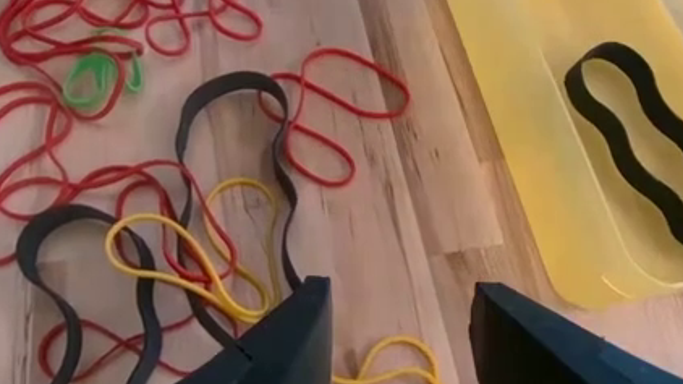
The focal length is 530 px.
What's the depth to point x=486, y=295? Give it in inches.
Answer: 3.6 in
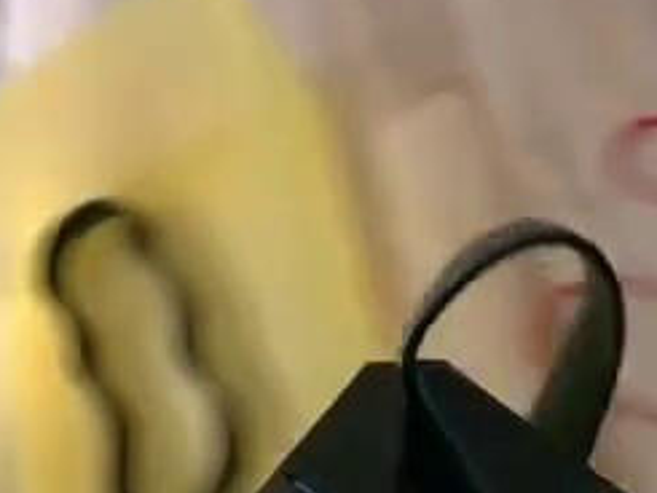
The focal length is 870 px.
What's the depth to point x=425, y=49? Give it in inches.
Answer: 11.9 in
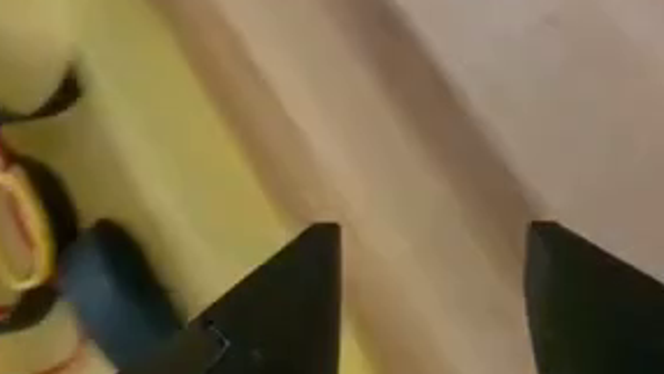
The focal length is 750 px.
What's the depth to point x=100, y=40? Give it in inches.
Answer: 9.6 in
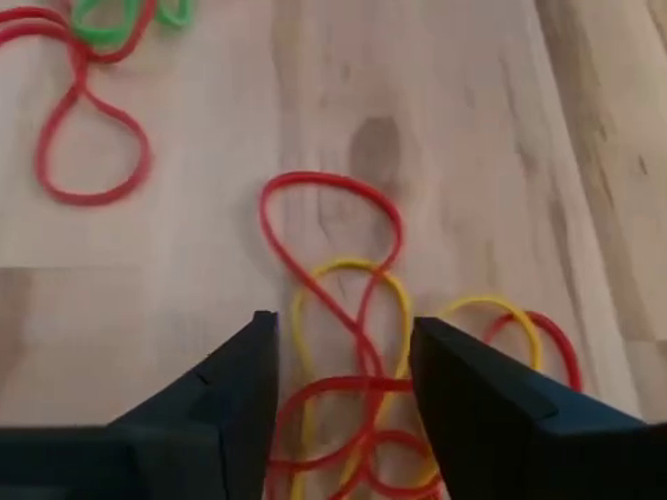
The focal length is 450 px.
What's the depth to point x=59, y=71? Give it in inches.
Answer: 5.6 in
